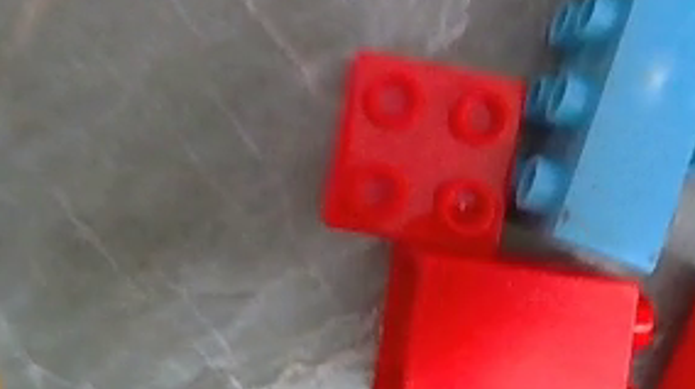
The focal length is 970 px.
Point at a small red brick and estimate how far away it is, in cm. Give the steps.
Pixel: (422, 150)
Edges: (332, 137), (513, 171)
Apparent size = √((513 − 332)² + (171 − 137)²) = 184 px
Physical size ≈ 3.3 cm
Depth = focal length × physical size / apparent size = 970 × 3.3 / 184 = 17.4 cm
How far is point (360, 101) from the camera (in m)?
0.169
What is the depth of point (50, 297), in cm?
17.6
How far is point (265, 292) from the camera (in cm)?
18.3
